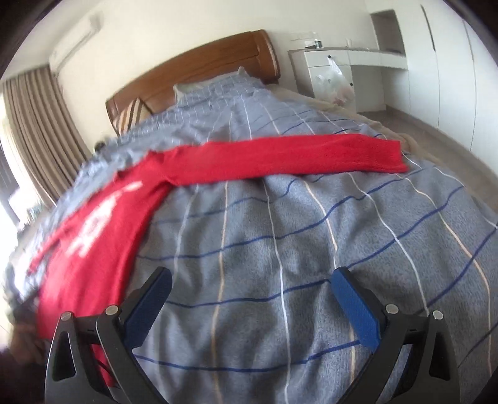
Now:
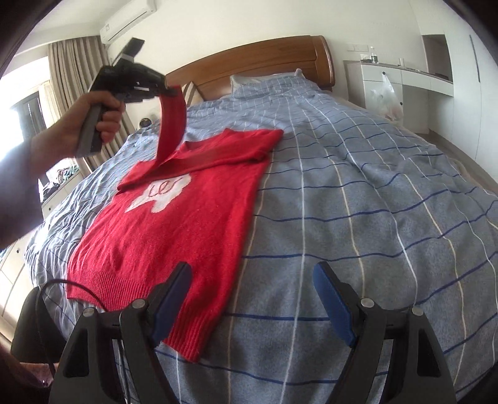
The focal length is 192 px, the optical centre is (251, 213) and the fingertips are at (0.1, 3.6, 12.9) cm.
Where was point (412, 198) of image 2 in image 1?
[312, 213]
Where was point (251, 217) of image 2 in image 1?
[134, 258]
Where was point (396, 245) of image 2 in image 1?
[276, 283]
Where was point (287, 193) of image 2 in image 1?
[170, 226]
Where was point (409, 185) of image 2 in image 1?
[307, 192]
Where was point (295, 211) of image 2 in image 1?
[172, 248]
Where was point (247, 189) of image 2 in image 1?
[138, 225]
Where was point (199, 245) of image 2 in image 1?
[99, 289]
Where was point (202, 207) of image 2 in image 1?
[106, 249]
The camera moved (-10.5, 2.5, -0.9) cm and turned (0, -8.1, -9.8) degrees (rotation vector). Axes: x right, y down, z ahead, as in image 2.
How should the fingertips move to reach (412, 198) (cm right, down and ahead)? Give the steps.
Same point in image 1: (312, 213)
Lens distortion: too large to triangulate
Estimated depth: about 15.7 cm
Right of the camera: about 18.0 cm
Down from the camera: about -1.7 cm
From the fingertips = (right, down, depth) - fingertips = (18.0, -1.7, 15.7) - (0.1, 3.6, 12.9) = (17.9, -5.3, 2.8) cm
Would closing now pinch that exact spot? no
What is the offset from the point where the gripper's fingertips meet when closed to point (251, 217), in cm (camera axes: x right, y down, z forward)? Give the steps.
Same point in image 1: (134, 258)
Lens distortion: too large to triangulate
Estimated depth: about 19.8 cm
Right of the camera = (x - centre x) * depth / focal length = (251 - 251) * 19.8 / 192 = 0.0 cm
Down from the camera = (y - centre y) * depth / focal length = (217 - 213) * 19.8 / 192 = 0.4 cm
From the fingertips = (right, down, depth) - fingertips = (0.0, 0.4, 19.8) - (0.1, 3.6, 12.9) = (-0.1, -3.2, 6.9) cm
Would closing now pinch that exact spot? no
